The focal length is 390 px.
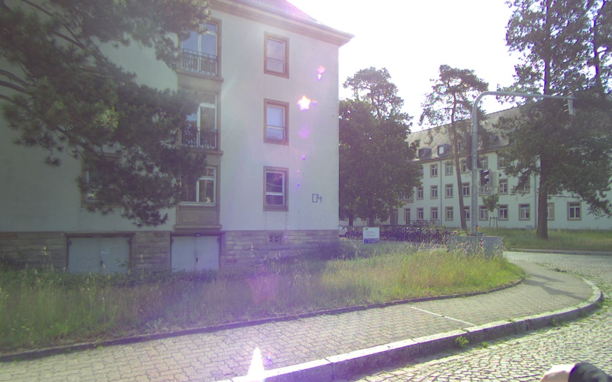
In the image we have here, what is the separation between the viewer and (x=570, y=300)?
7.47m

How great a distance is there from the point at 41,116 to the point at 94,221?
10345 mm

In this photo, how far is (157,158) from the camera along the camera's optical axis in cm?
1223

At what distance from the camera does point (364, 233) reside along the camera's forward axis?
79.2ft

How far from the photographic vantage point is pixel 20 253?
1459 cm

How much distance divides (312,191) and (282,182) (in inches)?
77.1

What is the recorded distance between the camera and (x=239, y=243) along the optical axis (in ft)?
64.2

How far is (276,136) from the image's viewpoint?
2127 centimetres

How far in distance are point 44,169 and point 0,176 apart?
144cm

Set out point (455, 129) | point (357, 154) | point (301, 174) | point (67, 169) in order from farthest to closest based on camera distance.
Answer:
point (455, 129) → point (357, 154) → point (301, 174) → point (67, 169)

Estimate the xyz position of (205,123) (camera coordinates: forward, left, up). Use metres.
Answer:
(21.75, 5.62, 3.61)

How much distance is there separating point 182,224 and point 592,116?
24.6m

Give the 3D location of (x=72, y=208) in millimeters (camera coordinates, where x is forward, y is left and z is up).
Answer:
(15674, 9578, -688)

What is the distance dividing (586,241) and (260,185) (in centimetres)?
2097

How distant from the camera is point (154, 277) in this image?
8391 millimetres

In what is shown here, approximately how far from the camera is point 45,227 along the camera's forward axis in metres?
15.1

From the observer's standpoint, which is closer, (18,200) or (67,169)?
(18,200)

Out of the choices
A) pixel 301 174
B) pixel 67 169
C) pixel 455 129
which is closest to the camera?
pixel 67 169

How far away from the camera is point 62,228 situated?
15.4 m

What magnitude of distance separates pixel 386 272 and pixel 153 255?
12317mm

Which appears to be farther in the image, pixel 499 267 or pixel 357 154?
pixel 357 154

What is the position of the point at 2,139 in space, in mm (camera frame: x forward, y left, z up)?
(14533, 11536, 1884)

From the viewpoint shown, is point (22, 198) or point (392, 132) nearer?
point (22, 198)
